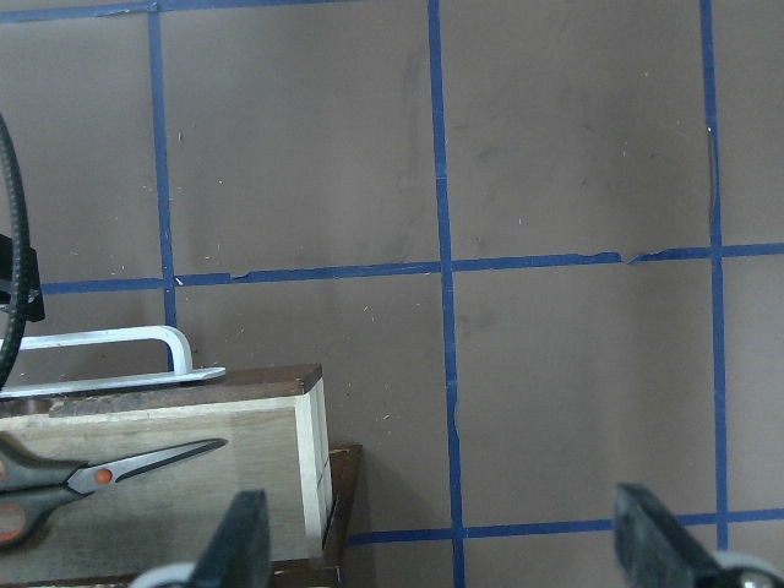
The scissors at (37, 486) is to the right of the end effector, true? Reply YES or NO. NO
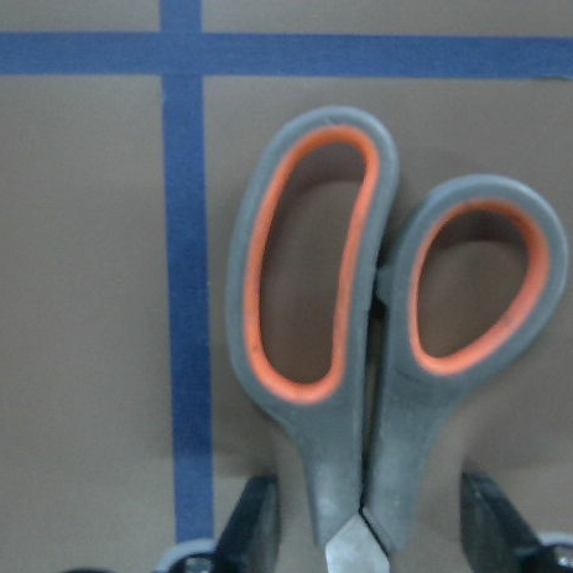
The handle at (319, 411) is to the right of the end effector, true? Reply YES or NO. NO
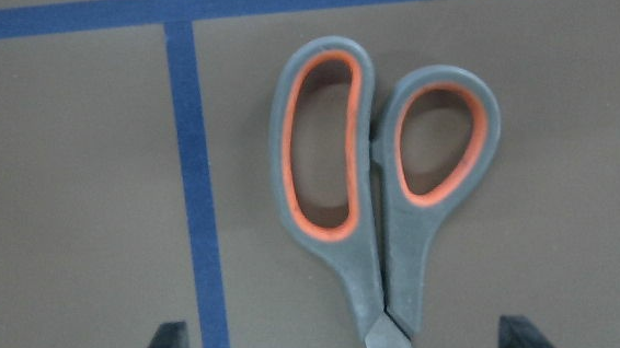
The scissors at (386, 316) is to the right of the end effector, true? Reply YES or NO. YES
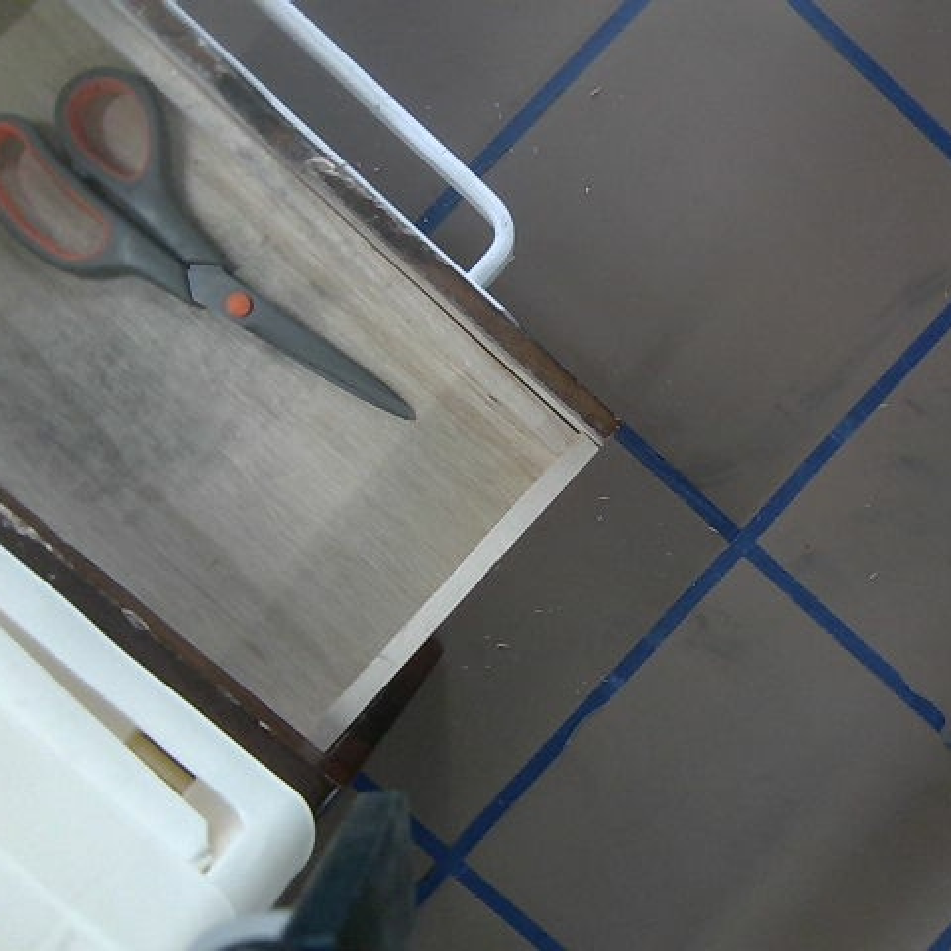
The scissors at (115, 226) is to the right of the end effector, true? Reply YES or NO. NO
